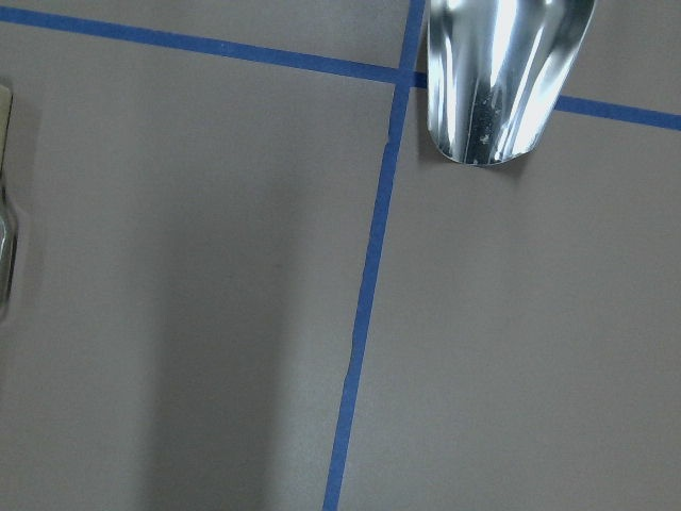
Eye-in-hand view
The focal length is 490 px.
What is the distance between the camera and the surface at <445, 226>?
(a) 22.4 centimetres
(b) 32.8 centimetres
b
How distant is the surface at <283, 229> from the surface at <192, 478>?
(a) 39.5 centimetres
(b) 18.3 centimetres
(c) 3.9 centimetres
(d) 8.5 centimetres
b
Would you say the surface at <192, 478> lies more than 61 centimetres from where the camera is?
(a) Yes
(b) No
b
please estimate depth for the surface at <81, 441>
(a) 17.9 centimetres
(b) 33.9 centimetres
(c) 9.4 centimetres
(d) 5.0 centimetres
b
Tell me the distance from the viewpoint to the surface at <253, 112>.
(a) 32.8 centimetres
(b) 62.1 centimetres
a
Need depth of the surface at <283, 229> from the camera.
(a) 21.6 centimetres
(b) 33.0 centimetres
(c) 14.1 centimetres
(d) 50.5 centimetres
b
Could you tell me how far apart the surface at <509, 116> and the surface at <375, 115> really are?
(a) 8.5 centimetres
(b) 17.7 centimetres
(c) 37.1 centimetres
(d) 77.6 centimetres
a
